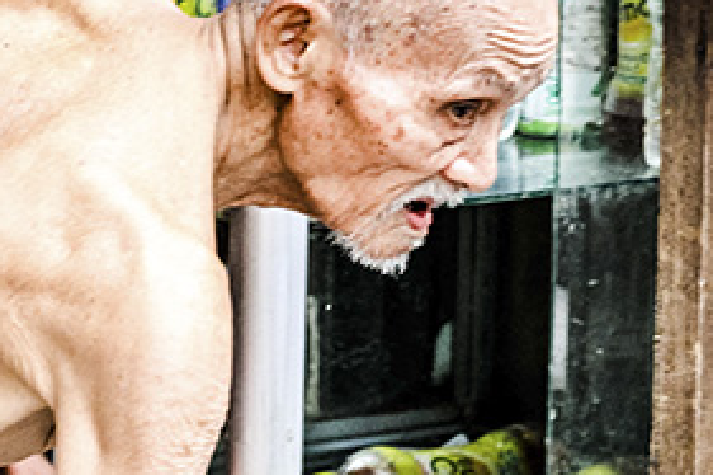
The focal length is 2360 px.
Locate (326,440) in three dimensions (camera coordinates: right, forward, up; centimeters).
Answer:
(-5, 352, -30)

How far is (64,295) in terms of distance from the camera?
224cm

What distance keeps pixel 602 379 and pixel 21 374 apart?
4.39 feet

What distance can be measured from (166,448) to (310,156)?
441mm

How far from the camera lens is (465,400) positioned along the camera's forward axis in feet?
12.1

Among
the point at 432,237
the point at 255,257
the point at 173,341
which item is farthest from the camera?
the point at 432,237

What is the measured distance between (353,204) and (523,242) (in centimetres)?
120

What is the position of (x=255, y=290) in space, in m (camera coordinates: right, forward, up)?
(-0.13, 3.04, -0.07)

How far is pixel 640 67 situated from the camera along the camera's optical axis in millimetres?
3387

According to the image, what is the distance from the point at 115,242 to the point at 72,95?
22 centimetres

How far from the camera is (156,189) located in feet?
7.57

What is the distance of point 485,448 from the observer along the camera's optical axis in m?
3.59

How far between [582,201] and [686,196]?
3.34 feet

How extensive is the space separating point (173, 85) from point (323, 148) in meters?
0.18

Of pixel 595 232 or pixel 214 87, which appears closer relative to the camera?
pixel 214 87

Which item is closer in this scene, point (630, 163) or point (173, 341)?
point (173, 341)

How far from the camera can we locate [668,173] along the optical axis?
93.6 inches

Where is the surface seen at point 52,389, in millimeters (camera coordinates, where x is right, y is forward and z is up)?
(-297, 2290, -149)

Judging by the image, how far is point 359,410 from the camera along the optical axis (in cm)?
355

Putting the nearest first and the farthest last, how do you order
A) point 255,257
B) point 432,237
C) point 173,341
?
1. point 173,341
2. point 255,257
3. point 432,237

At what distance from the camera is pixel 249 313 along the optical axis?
120 inches

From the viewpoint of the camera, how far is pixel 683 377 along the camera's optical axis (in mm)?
2389
